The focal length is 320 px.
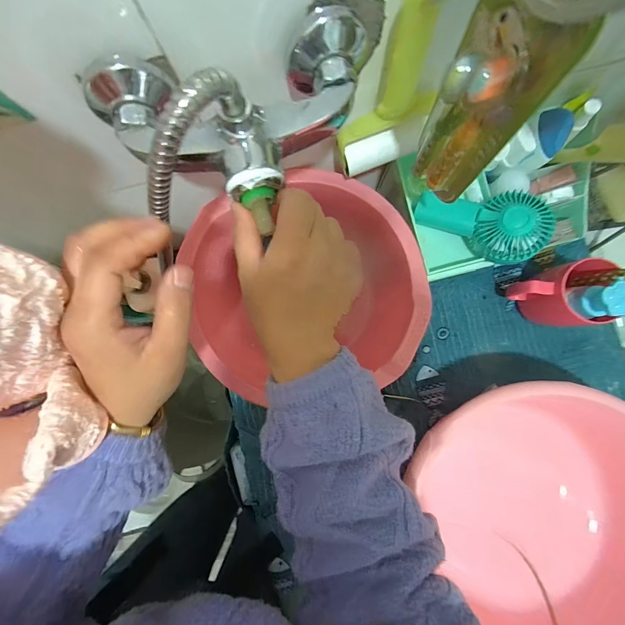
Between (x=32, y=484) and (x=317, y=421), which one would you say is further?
(x=317, y=421)

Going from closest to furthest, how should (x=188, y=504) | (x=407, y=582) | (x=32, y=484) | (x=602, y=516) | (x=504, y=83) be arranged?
1. (x=32, y=484)
2. (x=504, y=83)
3. (x=407, y=582)
4. (x=602, y=516)
5. (x=188, y=504)

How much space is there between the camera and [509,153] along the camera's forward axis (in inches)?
14.91

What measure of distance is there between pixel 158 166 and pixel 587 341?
60.4 centimetres

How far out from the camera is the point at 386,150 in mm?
332

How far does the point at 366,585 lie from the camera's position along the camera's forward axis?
22.0cm

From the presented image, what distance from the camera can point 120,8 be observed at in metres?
0.189

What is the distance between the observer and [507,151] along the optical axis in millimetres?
380

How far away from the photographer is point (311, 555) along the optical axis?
238 millimetres

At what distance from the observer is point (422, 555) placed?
22.8 cm

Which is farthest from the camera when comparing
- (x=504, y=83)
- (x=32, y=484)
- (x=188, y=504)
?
(x=188, y=504)

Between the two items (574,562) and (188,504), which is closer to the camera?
(574,562)

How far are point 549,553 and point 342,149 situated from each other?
62.0cm

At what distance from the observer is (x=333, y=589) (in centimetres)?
23.5

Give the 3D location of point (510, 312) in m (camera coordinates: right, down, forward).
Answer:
(0.302, 0.000, 0.487)

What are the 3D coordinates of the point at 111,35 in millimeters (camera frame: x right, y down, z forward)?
(-128, -177, 203)

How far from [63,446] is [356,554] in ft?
0.635

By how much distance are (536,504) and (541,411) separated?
0.501 ft

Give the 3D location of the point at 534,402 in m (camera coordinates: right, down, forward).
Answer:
(0.334, 0.136, 0.480)

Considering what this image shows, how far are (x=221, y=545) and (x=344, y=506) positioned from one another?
615mm

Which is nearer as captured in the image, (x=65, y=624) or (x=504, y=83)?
(x=504, y=83)

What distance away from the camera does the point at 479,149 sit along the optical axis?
22.4 centimetres

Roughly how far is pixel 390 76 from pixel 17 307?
0.979 ft
